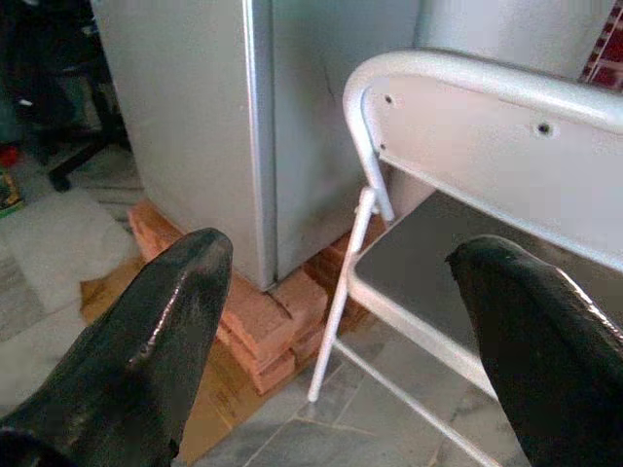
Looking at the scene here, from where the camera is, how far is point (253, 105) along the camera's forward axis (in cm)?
53.2

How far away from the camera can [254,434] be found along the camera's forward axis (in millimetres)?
789

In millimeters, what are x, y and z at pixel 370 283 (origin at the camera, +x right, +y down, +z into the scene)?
(84, 79, 576)

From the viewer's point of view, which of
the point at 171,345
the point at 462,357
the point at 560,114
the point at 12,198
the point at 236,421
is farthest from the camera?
the point at 12,198

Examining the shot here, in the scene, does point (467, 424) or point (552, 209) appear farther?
point (467, 424)

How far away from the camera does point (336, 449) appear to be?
773 mm

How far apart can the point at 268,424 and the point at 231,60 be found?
2.254 feet

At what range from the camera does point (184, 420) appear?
7.4 cm

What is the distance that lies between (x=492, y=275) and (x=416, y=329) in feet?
1.577

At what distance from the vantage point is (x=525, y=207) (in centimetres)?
38.4

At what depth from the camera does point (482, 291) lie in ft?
0.289

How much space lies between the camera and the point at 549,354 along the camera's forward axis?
66 mm

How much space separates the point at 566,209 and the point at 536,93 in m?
0.127

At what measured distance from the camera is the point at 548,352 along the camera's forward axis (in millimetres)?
67

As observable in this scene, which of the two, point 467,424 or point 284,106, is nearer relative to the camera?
point 284,106

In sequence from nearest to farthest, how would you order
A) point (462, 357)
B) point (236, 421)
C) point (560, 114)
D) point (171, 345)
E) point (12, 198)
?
point (171, 345) → point (560, 114) → point (462, 357) → point (236, 421) → point (12, 198)

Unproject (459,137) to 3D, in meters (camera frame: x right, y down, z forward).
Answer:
(0.137, -0.086, 0.366)

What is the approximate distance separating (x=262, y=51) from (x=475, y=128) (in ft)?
0.967

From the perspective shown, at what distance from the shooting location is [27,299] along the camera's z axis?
3.337 feet

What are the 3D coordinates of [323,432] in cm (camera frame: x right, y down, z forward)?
(2.1, 41.2, 79.5)

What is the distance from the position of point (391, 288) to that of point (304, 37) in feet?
1.230
